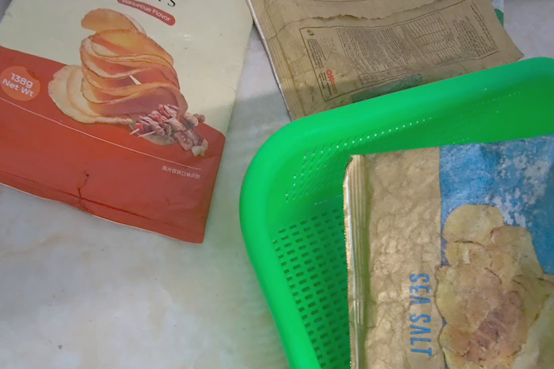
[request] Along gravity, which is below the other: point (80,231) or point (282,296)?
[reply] point (80,231)
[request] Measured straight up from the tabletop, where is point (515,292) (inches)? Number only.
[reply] 4.0
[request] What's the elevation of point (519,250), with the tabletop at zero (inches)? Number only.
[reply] 4.2
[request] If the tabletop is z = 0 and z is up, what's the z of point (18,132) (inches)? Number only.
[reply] 0.7
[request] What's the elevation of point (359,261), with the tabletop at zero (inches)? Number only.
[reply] 2.5
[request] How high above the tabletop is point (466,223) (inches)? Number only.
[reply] 3.7
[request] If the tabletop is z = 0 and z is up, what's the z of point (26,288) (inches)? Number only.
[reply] 0.0
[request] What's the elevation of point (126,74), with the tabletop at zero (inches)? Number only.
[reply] 0.7
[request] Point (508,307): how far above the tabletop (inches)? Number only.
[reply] 3.8
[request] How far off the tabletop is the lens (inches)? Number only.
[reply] 10.8
